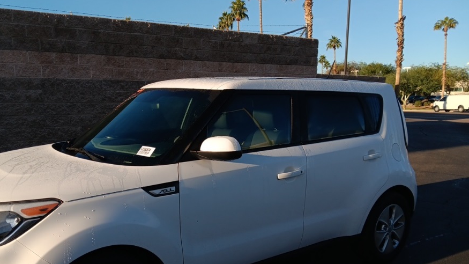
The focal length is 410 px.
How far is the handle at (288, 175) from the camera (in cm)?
279.9
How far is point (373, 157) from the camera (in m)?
3.25
